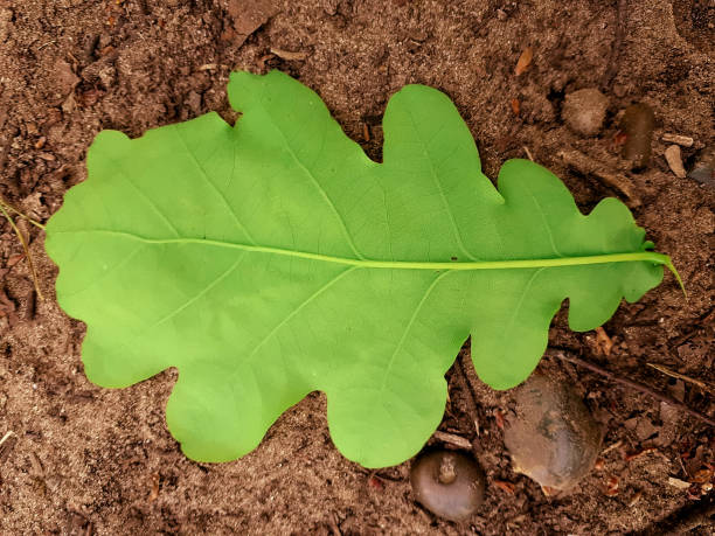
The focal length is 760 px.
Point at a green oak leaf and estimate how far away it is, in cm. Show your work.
Position in the image: (327, 269)
Endpoints: (61, 269), (668, 264)
Span in the image = sqrt((668 - 61)**2 + (269 - 264)**2) = 607 px
Actual span ~ 10.7 cm
Depth = focal length * actual span / span in the image = 760 * 10.7 / 607 = 13.4 cm
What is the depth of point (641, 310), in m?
0.15
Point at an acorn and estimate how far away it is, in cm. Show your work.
Position in the image: (552, 434)
Endpoints: (536, 374), (566, 489)
Span in the image = sqrt((566 - 536)**2 + (489 - 374)**2) = 119 px
Actual span ~ 2.3 cm
Depth = focal length * actual span / span in the image = 760 * 2.3 / 119 = 14.7 cm
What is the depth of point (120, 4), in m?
0.15
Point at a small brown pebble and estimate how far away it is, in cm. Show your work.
Position in the image: (638, 134)
Endpoints: (637, 168), (639, 103)
Span in the image = sqrt((639 - 637)**2 + (168 - 103)**2) = 65 px
Actual span ~ 1.3 cm
Depth = focal length * actual span / span in the image = 760 * 1.3 / 65 = 15.2 cm
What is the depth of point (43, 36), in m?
0.15
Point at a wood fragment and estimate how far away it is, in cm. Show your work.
Position in the image: (599, 173)
Endpoints: (561, 151), (639, 200)
Span in the image = sqrt((639 - 561)**2 + (200 - 151)**2) = 92 px
Actual span ~ 1.8 cm
Depth = focal length * actual span / span in the image = 760 * 1.8 / 92 = 14.9 cm
